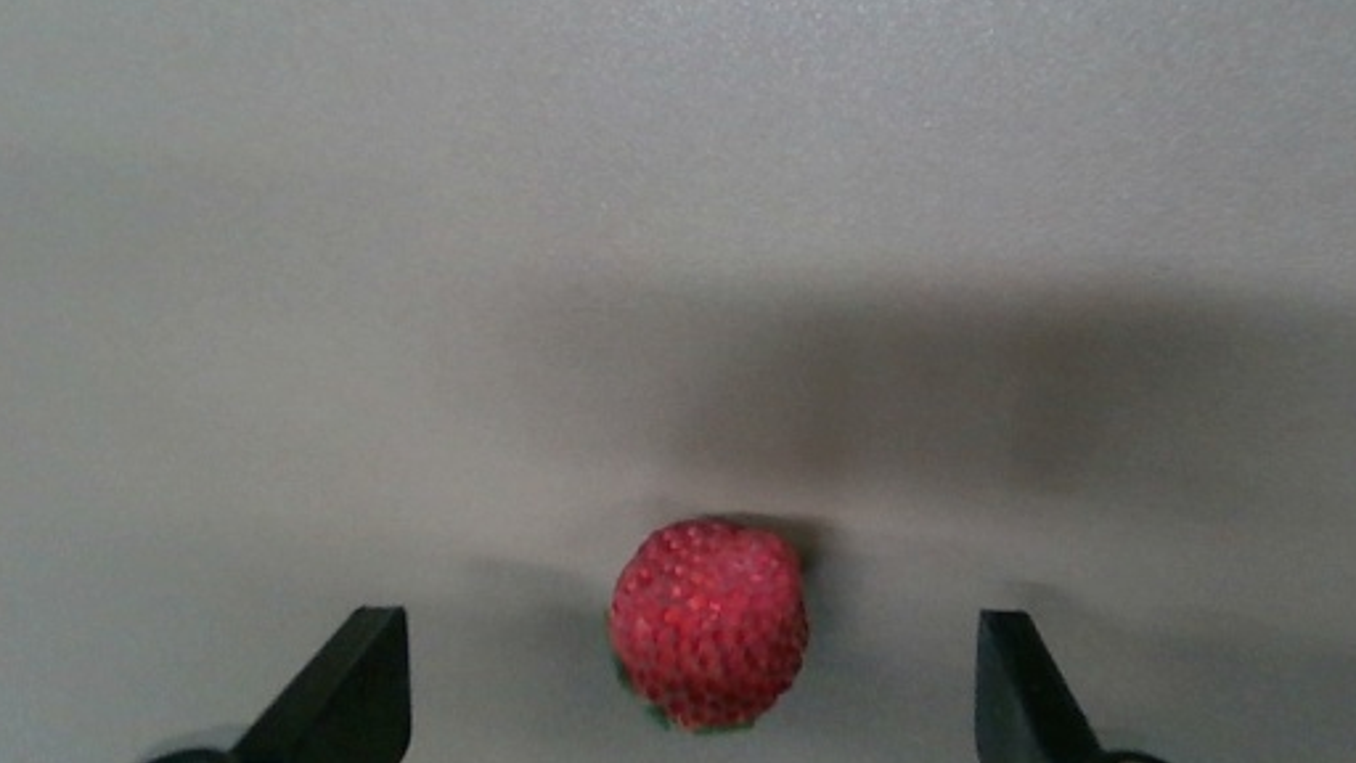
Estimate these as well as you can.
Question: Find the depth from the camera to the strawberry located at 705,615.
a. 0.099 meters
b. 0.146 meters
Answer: b. 0.146 meters

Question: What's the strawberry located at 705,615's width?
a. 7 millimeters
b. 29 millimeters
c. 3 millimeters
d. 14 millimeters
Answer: b. 29 millimeters

